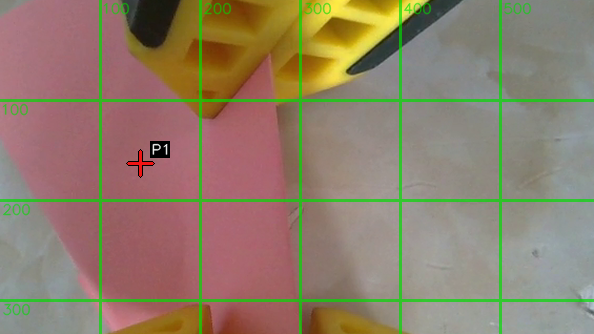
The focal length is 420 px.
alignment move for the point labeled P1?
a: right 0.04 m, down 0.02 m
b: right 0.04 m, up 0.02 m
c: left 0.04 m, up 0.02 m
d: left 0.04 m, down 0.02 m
c
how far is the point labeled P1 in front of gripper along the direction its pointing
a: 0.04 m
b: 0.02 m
a
